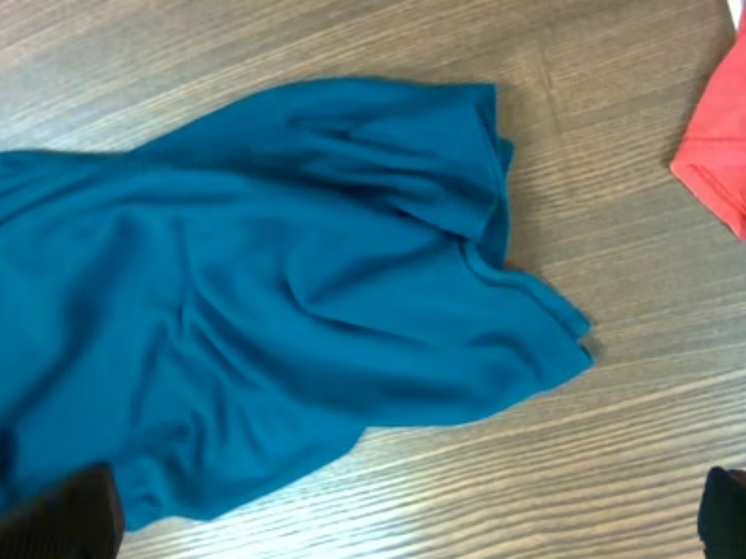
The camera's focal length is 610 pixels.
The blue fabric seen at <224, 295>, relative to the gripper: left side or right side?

Left

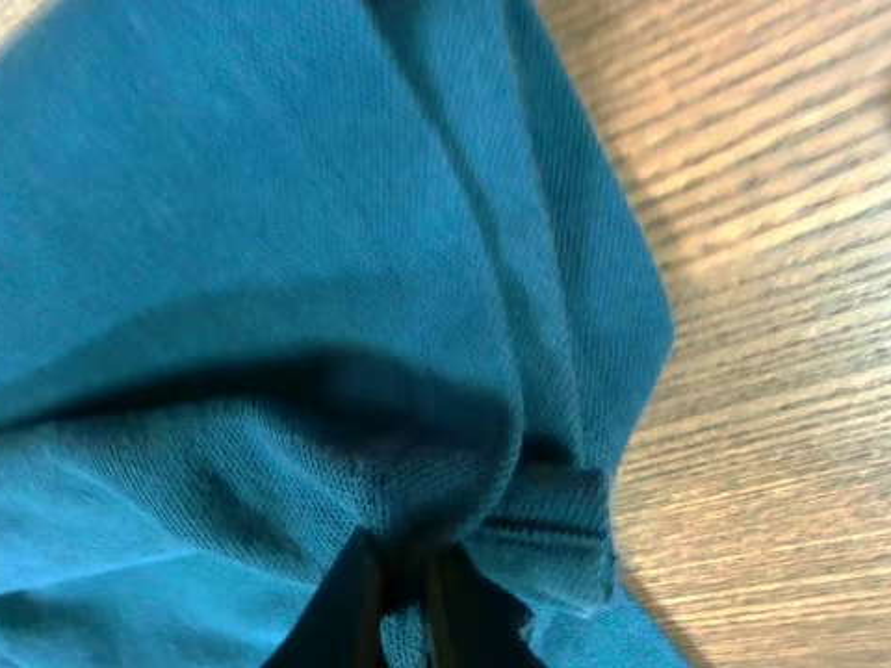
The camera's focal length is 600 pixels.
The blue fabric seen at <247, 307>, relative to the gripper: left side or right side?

Left

